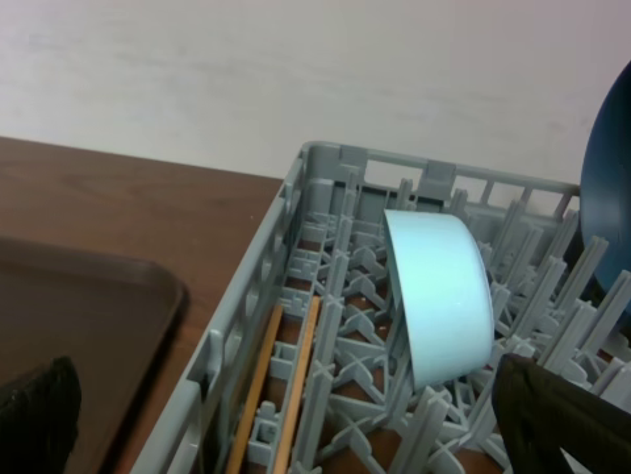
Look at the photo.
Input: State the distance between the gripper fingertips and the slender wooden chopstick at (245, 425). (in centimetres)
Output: 17.3 centimetres
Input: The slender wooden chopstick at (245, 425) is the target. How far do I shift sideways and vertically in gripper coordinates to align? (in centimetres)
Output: 1.9 centimetres left, 13.4 centimetres down
